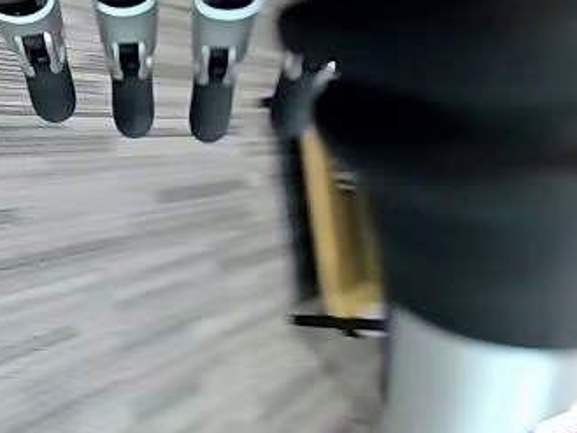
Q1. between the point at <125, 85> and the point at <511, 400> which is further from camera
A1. the point at <125, 85>

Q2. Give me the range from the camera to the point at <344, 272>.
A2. ~51.3 inches

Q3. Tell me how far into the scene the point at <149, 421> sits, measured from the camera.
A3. ~35.5 inches

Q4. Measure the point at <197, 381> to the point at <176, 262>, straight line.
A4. ~9.1 inches

